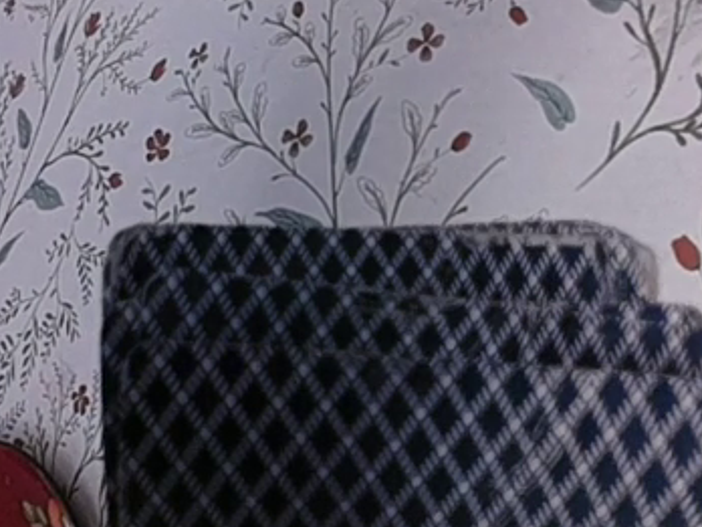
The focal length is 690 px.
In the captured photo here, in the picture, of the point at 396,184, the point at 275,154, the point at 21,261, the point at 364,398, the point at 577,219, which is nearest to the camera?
the point at 364,398

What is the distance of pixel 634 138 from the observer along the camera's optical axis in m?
0.20

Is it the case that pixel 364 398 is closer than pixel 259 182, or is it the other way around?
pixel 364 398

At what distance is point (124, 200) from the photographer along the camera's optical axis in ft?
1.02

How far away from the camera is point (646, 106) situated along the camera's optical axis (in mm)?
198

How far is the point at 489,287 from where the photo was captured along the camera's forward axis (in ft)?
0.20

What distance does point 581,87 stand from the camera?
20.9 cm

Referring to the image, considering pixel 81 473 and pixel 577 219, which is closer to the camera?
pixel 577 219

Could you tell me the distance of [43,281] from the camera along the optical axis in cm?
33.9

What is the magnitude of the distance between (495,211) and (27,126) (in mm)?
287

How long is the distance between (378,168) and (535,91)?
6.3 centimetres

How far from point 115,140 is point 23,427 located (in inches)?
6.36

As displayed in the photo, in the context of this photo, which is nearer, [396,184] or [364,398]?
[364,398]

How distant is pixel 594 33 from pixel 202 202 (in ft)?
0.56

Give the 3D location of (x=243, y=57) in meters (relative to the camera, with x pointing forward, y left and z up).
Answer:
(0.285, 0.047, 0.088)

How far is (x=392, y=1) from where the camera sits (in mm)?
250

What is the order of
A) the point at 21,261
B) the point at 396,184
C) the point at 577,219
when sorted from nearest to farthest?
the point at 577,219, the point at 396,184, the point at 21,261

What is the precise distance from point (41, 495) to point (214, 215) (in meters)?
0.17

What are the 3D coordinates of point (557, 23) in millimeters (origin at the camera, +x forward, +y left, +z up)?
(216, -70, 81)

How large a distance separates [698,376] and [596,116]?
0.18 metres

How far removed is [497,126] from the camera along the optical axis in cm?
22.4

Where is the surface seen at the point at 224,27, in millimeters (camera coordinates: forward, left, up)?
(294, 57, 106)

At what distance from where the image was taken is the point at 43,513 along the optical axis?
310 millimetres
